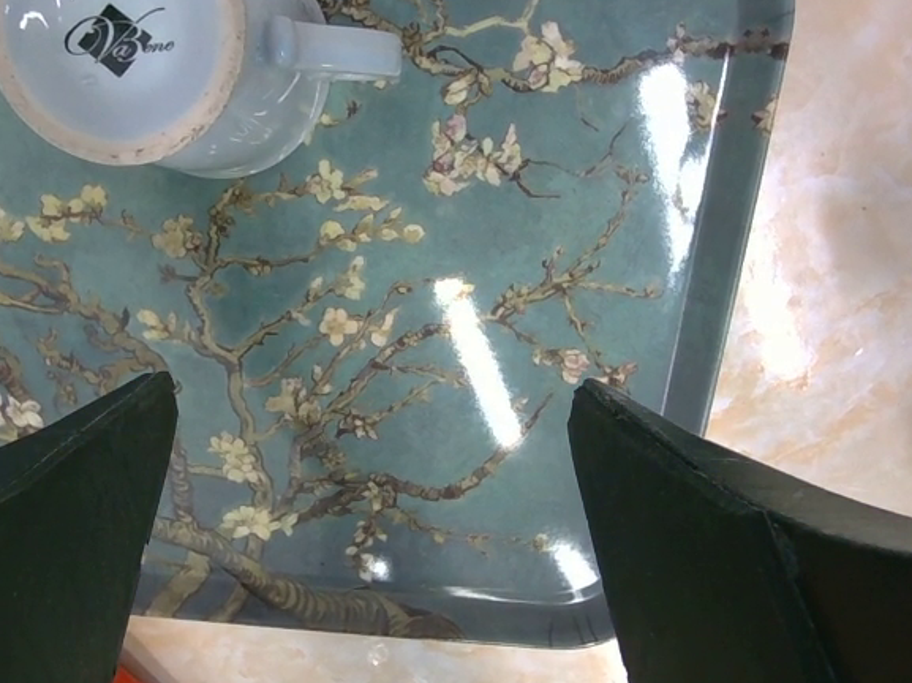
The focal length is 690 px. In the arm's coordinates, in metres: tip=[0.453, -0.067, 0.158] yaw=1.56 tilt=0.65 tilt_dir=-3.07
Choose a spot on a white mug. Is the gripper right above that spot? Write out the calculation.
White mug: pixel (144, 40)
Going straight down, the gripper lands at: (387, 284)
Offset right in the picture ≈ -0.058 m
Offset up in the picture ≈ 0.079 m
Picture right, in the arm's axes = (cos(yaw), sin(yaw)) = (cos(1.56), sin(1.56)) = (0.011, 1.000)
Picture up, in the arm's axes = (-sin(yaw), cos(yaw)) = (-1.000, 0.011)
Move = offset right · picture right + offset up · picture up = -0.058 · (0.011, 1.000) + 0.079 · (-1.000, 0.011) = (-0.080, -0.057) m
Goal = tip + move = (0.453, -0.067) + (-0.080, -0.057) = (0.373, -0.124) m
Length of the move = √((-0.080)² + (-0.057)²) = 0.098 m
Lined up (within 0.02 m)? 0.098 ≥ 0.02, so no
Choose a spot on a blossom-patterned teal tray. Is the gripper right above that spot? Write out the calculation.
Blossom-patterned teal tray: pixel (727, 166)
Going straight down, the gripper lands at: (387, 284)
Offset right in the picture ≈ 0.130 m
Offset up in the picture ≈ 0.046 m
Picture right, in the arm's axes = (cos(yaw), sin(yaw)) = (cos(1.56), sin(1.56)) = (0.011, 1.000)
Picture up, in the arm's axes = (-sin(yaw), cos(yaw)) = (-1.000, 0.011)
Move = offset right · picture right + offset up · picture up = 0.130 · (0.011, 1.000) + 0.046 · (-1.000, 0.011) = (-0.045, 0.131) m
Goal = tip + move = (0.453, -0.067) + (-0.045, 0.131) = (0.408, 0.064) m
Length of the move = √((-0.045)² + 0.131²) = 0.139 m
Lined up (within 0.02 m)? 0.139 ≥ 0.02, so no
